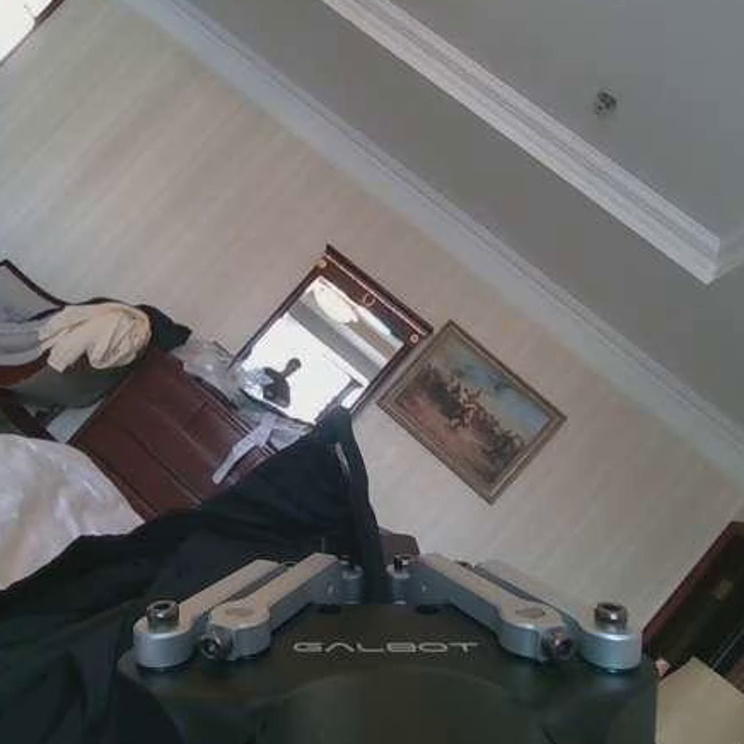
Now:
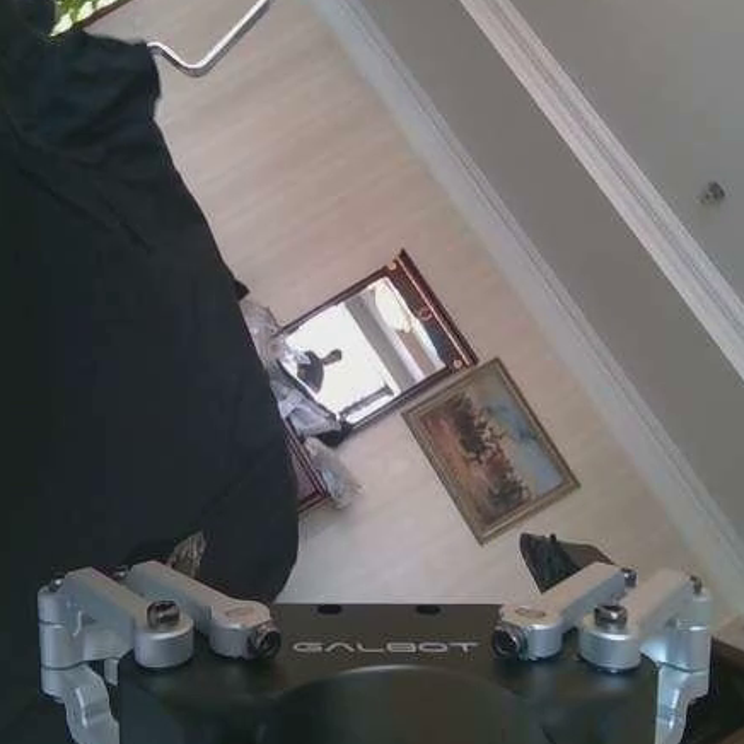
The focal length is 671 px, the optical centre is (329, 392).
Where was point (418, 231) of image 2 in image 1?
[337, 223]
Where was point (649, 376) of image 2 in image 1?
[598, 293]
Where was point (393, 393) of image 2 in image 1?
[362, 385]
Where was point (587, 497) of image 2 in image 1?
[576, 426]
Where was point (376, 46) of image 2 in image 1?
[241, 57]
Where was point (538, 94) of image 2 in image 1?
[410, 57]
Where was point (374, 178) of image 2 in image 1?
[279, 184]
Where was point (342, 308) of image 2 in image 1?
[287, 317]
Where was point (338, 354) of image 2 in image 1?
[296, 362]
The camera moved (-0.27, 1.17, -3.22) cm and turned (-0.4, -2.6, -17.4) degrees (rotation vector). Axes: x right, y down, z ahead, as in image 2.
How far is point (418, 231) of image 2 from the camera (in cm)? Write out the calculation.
Same point in image 1: (337, 223)
Lens distortion: small
Corrected for the turn = (337, 223) rotated by (0.4, 2.6, 17.4) degrees = (418, 232)
Parallax in y = 232 - 231 = 1 px, too small to triangulate
Estimated depth ≈ 383.7 cm
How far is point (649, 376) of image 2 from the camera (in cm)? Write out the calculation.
Same point in image 1: (598, 293)
Lens distortion: small
Corrected for the turn = (598, 293) rotated by (0.4, 2.6, 17.4) degrees = (652, 378)
Parallax in x = 652 - 649 = 3 px, too small to triangulate
Estimated depth ≈ 330.1 cm
